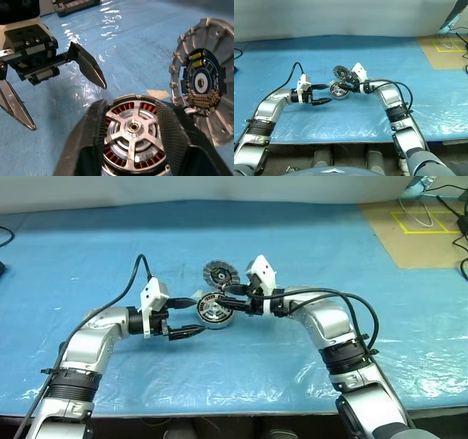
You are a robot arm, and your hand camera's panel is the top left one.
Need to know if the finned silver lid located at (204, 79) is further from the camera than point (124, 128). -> no
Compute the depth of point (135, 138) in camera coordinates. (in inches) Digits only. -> 5.6
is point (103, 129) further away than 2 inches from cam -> yes
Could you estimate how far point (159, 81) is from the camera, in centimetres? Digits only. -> 23.8
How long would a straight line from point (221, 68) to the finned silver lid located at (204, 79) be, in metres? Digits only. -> 0.019
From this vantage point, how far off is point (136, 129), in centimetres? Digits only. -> 14.8
